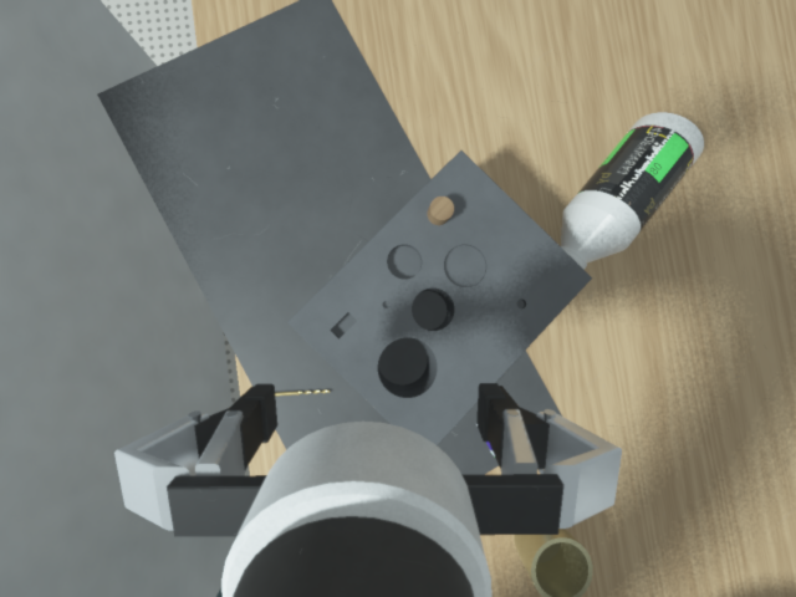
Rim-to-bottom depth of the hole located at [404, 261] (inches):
0.3
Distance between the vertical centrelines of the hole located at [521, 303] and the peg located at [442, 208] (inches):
3.6
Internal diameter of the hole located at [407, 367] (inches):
1.7
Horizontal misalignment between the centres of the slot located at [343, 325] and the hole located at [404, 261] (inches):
2.6
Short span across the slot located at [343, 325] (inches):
0.4
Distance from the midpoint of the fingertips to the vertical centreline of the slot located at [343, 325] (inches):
1.8
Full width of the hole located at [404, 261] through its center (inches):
1.0
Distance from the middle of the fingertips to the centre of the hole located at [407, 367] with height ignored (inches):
0.9
